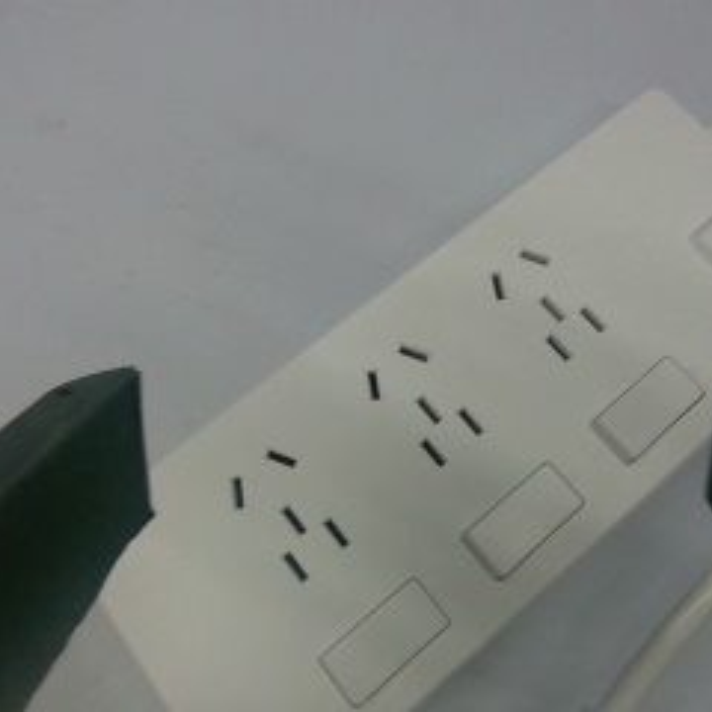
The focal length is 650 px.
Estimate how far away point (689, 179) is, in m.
0.18
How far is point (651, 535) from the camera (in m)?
0.18
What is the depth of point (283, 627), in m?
0.15
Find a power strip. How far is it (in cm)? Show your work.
Pixel: (387, 496)
Endpoints: (359, 309), (578, 555)
Size in the image = √((578 − 359)² + (555 − 309)²) = 329 px
True size ≈ 8.3 cm
Depth = focal length × true size ÷ size in the image = 650 × 8.3 ÷ 329 = 16.4 cm
